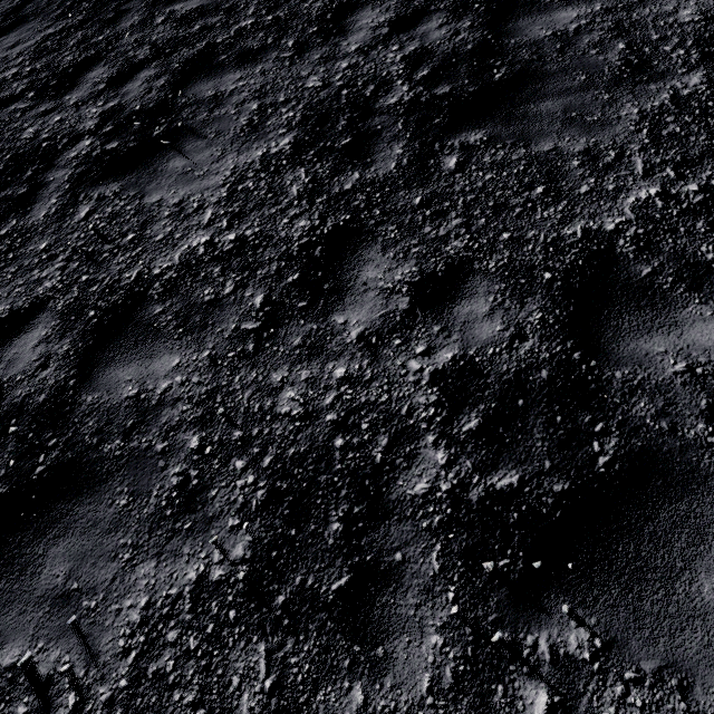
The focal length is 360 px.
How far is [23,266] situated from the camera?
393cm

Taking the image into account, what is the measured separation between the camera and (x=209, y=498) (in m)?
2.57

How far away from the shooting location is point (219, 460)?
2672mm

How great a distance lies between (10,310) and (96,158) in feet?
7.32

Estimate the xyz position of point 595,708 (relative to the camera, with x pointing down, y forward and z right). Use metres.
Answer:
(1.81, 1.84, 1.23)

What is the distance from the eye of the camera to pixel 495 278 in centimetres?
296

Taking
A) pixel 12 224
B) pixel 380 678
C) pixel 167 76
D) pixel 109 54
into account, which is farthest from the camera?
pixel 109 54

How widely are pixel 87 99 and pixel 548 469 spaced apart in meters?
7.36

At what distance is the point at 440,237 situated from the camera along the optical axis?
322cm

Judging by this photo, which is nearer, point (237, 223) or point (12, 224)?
point (237, 223)

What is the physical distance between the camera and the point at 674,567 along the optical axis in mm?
2023

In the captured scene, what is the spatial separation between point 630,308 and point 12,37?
1065 centimetres

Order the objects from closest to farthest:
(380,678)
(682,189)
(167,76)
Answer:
1. (380,678)
2. (682,189)
3. (167,76)

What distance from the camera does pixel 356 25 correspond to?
15.7 feet

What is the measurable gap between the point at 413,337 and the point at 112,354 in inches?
106

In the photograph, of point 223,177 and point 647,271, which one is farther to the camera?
point 223,177

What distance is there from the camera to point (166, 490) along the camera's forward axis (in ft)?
8.65

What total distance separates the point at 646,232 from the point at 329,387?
114 inches

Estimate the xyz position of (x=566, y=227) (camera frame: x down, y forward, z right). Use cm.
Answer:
(-112, 307, 180)

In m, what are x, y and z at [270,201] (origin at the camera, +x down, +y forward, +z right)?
(-1.62, 3.72, -0.90)

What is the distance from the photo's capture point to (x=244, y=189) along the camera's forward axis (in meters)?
3.86

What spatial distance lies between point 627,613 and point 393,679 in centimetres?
135

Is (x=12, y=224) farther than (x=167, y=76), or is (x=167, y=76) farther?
(x=167, y=76)
